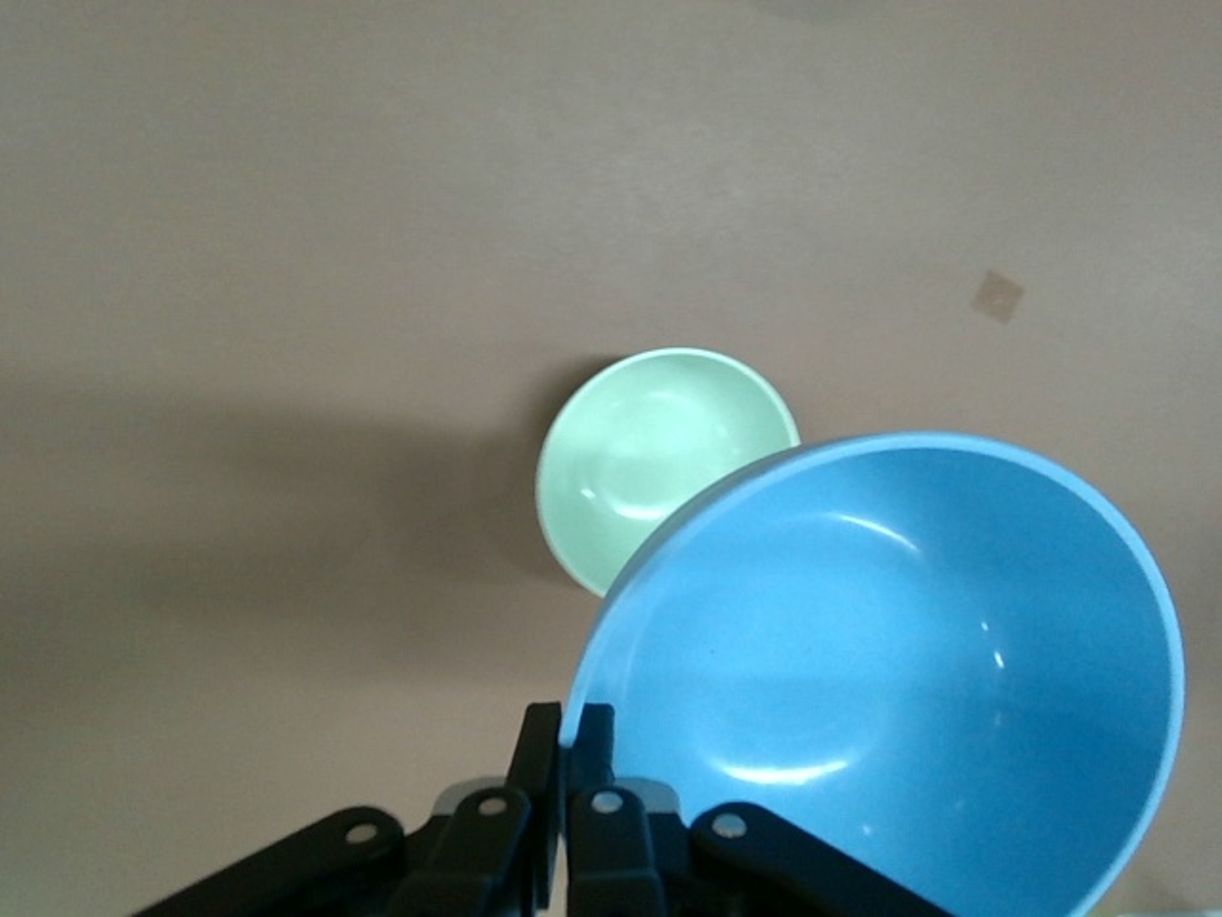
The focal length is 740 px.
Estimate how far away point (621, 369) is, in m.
0.35
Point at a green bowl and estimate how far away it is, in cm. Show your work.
Pixel: (659, 459)
Endpoints: (540, 530), (749, 369)
Size in pixels = sqrt((749 - 540)^2 + (530 - 369)^2) = 264 px
True size ≈ 13.0 cm
Distance from the camera = focal length * true size / size in pixels = 740 * 13.0 / 264 = 36.4 cm
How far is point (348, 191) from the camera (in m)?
0.35
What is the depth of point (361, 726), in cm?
42.4
